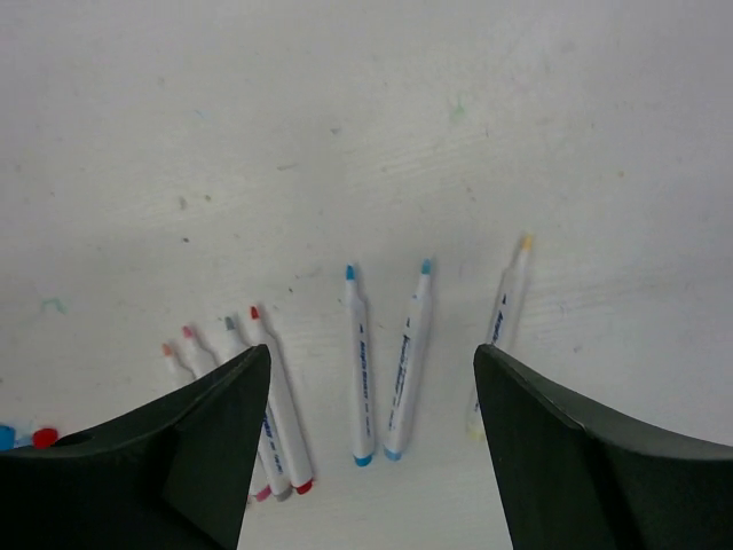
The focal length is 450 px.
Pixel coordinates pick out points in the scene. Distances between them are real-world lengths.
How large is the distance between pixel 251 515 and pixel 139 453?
24.4cm

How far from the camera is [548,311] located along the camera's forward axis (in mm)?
235

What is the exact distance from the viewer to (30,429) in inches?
11.20

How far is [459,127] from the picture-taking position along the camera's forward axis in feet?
0.741

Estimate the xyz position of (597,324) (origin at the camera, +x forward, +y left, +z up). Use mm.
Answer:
(233, -115, -22)

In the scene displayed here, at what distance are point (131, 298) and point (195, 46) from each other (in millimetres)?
145

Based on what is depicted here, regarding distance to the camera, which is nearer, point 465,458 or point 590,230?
point 590,230

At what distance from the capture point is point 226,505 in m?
0.103

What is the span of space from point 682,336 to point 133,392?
31.0 centimetres

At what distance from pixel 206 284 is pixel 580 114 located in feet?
0.708

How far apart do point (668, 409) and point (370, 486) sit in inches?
6.64

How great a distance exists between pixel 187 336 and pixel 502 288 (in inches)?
6.94

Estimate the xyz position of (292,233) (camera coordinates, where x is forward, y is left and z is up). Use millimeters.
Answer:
(244, 45, 27)

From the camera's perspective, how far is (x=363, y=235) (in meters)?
0.240

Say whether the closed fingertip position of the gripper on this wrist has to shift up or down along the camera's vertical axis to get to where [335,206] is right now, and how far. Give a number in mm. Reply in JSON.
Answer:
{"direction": "up", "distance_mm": 58}

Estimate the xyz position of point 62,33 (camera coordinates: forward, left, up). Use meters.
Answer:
(0.242, 0.170, 0.135)

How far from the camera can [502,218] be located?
23.0 cm

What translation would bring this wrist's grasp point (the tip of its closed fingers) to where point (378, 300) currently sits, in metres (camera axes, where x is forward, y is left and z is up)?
(0.095, -0.003, 0.008)

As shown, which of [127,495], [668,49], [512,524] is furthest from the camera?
[668,49]

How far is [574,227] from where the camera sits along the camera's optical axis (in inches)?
8.94

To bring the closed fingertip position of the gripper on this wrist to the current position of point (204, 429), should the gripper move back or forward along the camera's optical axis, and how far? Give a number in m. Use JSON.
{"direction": "back", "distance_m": 0.059}

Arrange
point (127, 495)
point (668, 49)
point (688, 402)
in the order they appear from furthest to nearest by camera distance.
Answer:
point (688, 402) > point (668, 49) > point (127, 495)

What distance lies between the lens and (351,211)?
23.9 cm

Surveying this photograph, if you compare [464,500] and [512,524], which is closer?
[512,524]

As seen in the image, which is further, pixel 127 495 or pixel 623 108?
pixel 623 108

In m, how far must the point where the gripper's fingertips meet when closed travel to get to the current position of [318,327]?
0.106

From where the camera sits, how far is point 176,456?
3.07 inches
